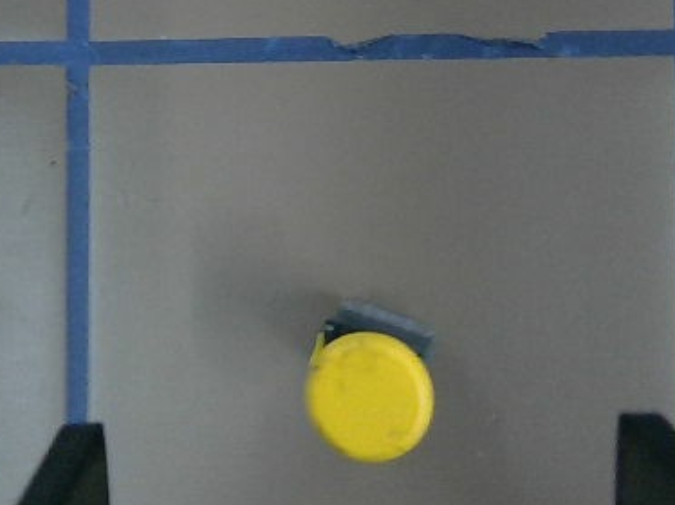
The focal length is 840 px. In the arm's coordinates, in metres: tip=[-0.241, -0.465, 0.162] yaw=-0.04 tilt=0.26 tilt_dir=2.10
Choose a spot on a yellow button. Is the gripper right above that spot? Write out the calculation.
Yellow button: at (369, 385)
Going straight down, the gripper lands at: (382, 350)
Offset right in the image: about -0.005 m
Offset up in the image: about -0.010 m
Image right, in the arm's axes = (cos(yaw), sin(yaw)) = (cos(-0.04), sin(-0.04)) = (0.999, -0.040)
Image up, in the arm's axes = (-sin(yaw), cos(yaw)) = (0.040, 0.999)
Move = offset right * image right + offset up * image up = -0.005 * (0.999, -0.040) + (-0.010) * (0.040, 0.999) = (-0.005, -0.010) m
Goal = tip + move = (-0.241, -0.465) + (-0.005, -0.010) = (-0.246, -0.475) m
Distance to move = sqrt((-0.005)^2 + (-0.010)^2) = 0.011 m
Lined up (within 0.02 m)? 0.011 < 0.02, so yes
